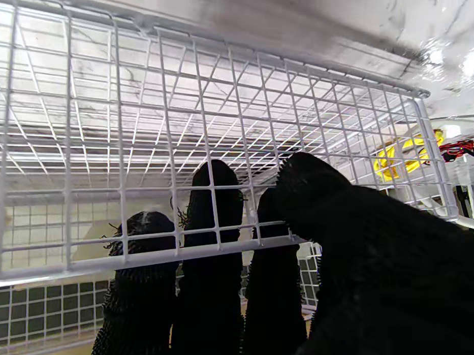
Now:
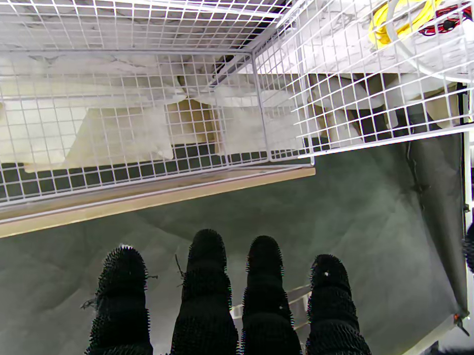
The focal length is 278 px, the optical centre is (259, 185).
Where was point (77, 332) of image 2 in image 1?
out of view
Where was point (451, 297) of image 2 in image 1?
out of view
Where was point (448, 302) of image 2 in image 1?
out of view
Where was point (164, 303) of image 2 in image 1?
out of view
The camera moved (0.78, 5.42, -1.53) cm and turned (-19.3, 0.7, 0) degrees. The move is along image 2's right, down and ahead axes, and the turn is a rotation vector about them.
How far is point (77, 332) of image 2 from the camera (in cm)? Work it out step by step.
Match in image 1: out of view, so can't triangulate
Estimated depth ≈ 65.3 cm
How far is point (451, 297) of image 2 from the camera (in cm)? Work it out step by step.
Match in image 1: out of view, so can't triangulate
Estimated depth ≈ 132.5 cm
